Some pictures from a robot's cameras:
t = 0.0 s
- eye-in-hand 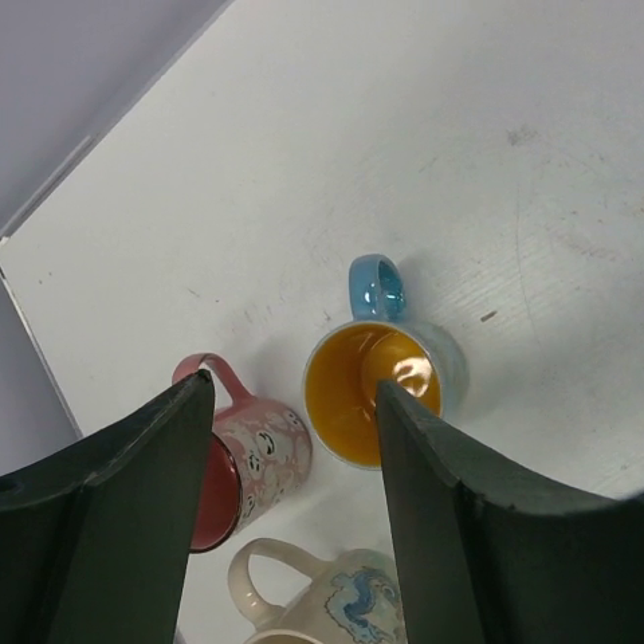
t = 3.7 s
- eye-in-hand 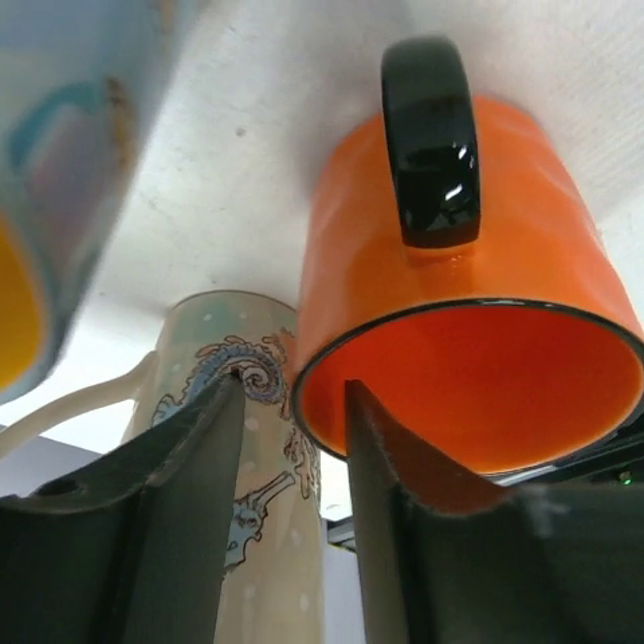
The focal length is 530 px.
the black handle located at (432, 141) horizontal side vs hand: Right.
